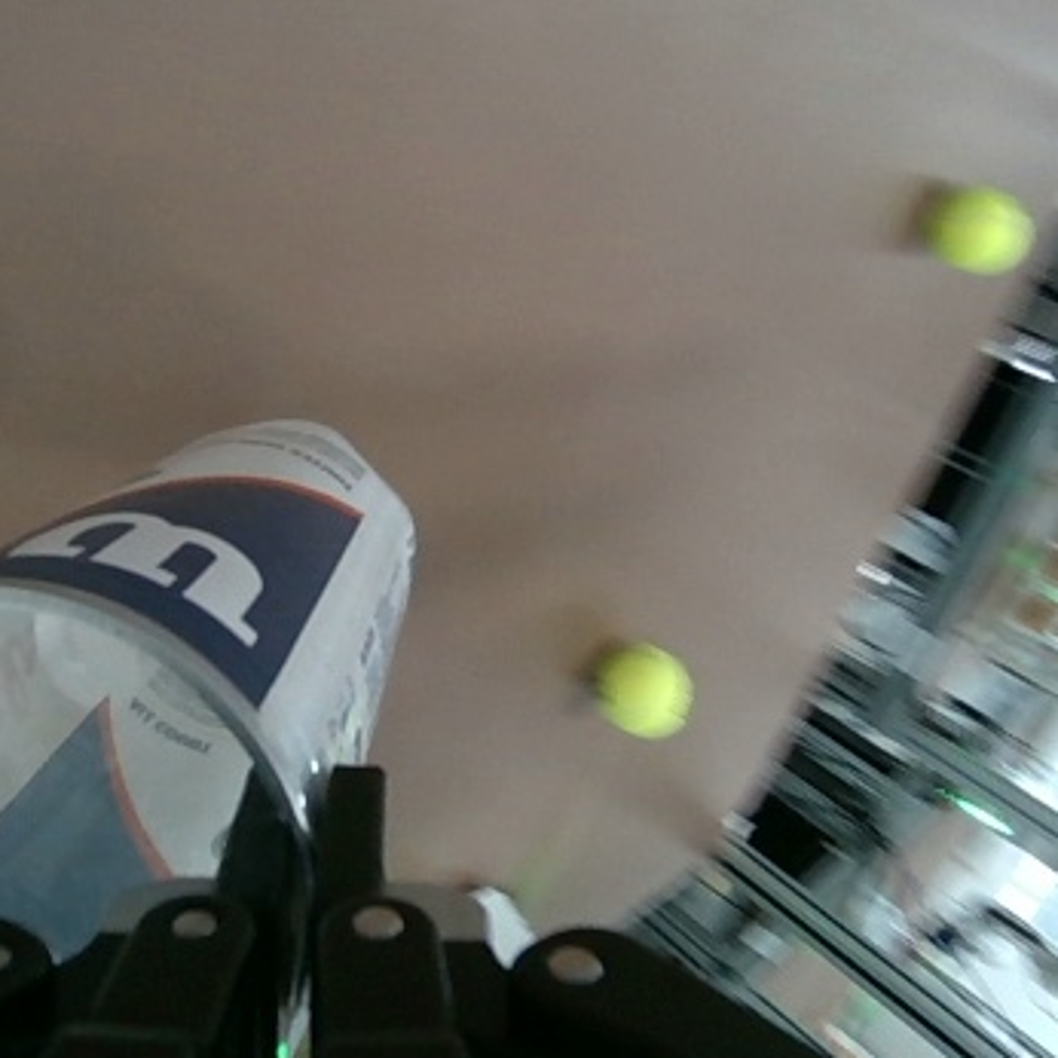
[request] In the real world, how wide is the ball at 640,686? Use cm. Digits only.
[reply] 7.6
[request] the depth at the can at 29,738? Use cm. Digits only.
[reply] 18.8
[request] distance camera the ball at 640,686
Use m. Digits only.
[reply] 0.880
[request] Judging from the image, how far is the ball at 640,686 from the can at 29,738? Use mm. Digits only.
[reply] 747
